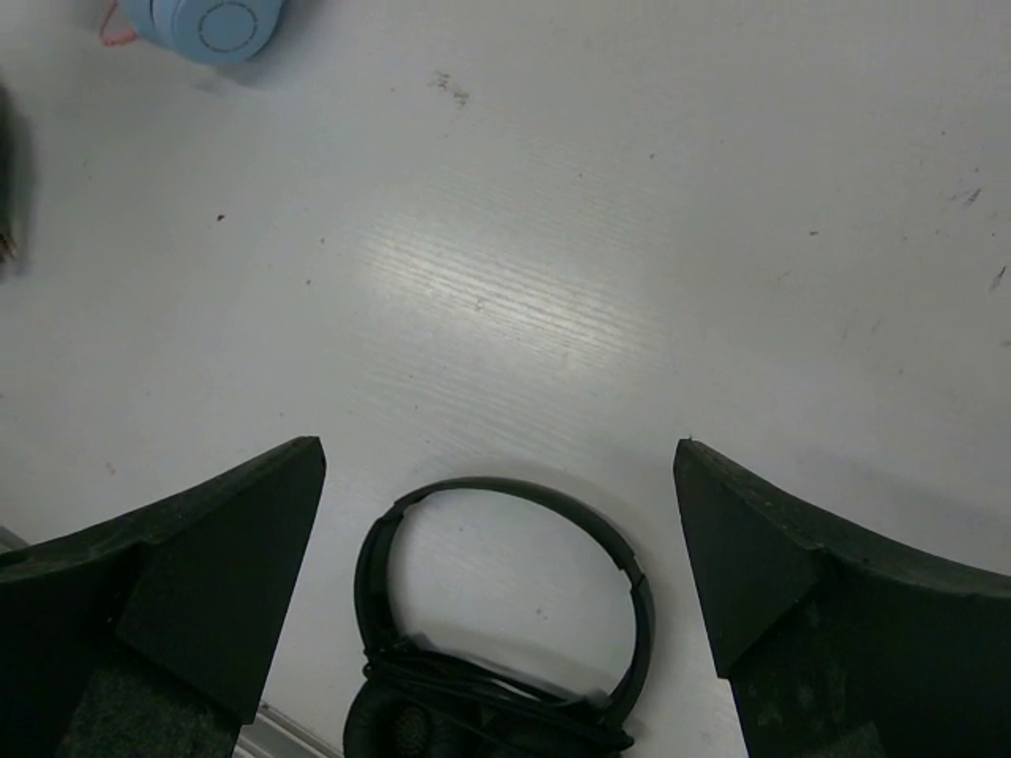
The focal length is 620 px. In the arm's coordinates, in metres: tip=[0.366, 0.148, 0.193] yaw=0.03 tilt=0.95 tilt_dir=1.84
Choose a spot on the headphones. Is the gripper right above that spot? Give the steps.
Headphones: pixel (427, 703)
Going straight down, the gripper lands at: (616, 425)
Error right in the image ≈ -0.089 m
Error up in the image ≈ -0.139 m
Image right, in the arm's axes = (cos(yaw), sin(yaw)) = (cos(0.03), sin(0.03)) = (1.000, 0.030)
Image up, in the arm's axes = (-sin(yaw), cos(yaw)) = (-0.030, 1.000)
Move = error right × image right + error up × image up = -0.089 × (1.000, 0.030) + (-0.139) × (-0.030, 1.000) = (-0.085, -0.142) m
Target = tip + move = (0.366, 0.148) + (-0.085, -0.142) = (0.281, 0.006) m
Distance to move = √((-0.085)² + (-0.142)²) = 0.165 m
Lined up (within 0.02 m)? 0.165 ≥ 0.02, so no
